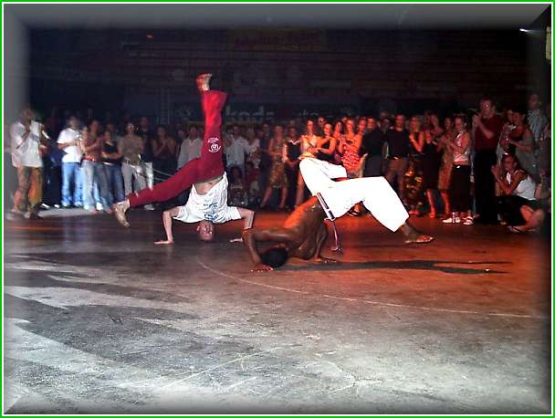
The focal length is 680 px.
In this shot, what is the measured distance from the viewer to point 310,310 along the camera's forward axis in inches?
194

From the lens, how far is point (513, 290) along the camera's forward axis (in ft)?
18.5

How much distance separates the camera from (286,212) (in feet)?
40.0

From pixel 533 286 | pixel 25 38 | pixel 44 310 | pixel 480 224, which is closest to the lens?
pixel 44 310

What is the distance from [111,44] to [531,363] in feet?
54.7

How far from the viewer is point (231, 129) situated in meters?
15.3

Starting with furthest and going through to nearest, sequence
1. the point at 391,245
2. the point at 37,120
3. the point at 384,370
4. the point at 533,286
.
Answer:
the point at 37,120, the point at 391,245, the point at 533,286, the point at 384,370

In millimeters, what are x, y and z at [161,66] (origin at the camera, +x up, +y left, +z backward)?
(3835, 3124, -18312)

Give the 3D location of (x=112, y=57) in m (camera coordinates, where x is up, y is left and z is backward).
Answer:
(4.03, 4.37, -18.11)

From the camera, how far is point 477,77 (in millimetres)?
18234

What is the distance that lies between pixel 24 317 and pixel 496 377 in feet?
10.3

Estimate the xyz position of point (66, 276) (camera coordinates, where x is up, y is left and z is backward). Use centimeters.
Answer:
(-62, 192, -621)

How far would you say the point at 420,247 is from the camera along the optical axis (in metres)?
8.03

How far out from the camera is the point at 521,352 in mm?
3951

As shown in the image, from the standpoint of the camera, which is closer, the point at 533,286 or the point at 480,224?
the point at 533,286

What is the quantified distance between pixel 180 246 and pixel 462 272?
330cm

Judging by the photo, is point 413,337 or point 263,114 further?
point 263,114

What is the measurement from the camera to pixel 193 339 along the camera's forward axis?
13.8 feet

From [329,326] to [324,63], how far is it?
48.4 feet

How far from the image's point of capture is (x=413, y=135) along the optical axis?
11852mm

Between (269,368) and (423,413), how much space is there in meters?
0.93

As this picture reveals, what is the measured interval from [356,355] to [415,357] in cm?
33

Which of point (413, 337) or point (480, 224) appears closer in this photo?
point (413, 337)
